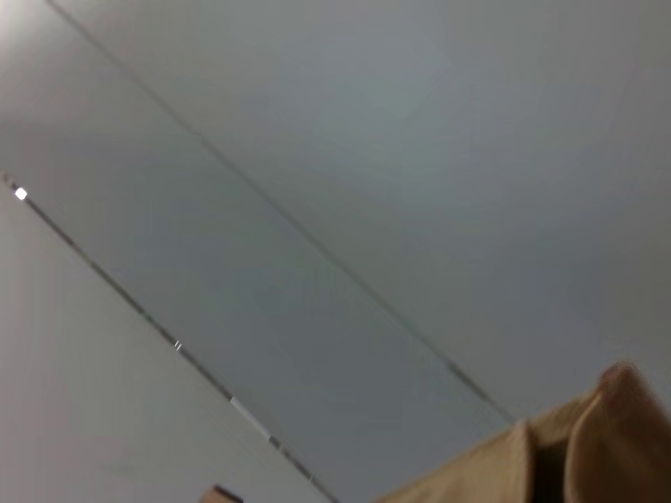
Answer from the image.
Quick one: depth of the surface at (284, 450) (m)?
It's 0.956 m away.
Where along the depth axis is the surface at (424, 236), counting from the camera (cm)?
61.9 cm or so.
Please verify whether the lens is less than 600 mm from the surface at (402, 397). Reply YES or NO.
NO
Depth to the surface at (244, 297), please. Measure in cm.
82.2 cm from the camera.
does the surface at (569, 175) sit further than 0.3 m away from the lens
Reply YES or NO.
YES
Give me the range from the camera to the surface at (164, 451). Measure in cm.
Approximately 90.6 cm.
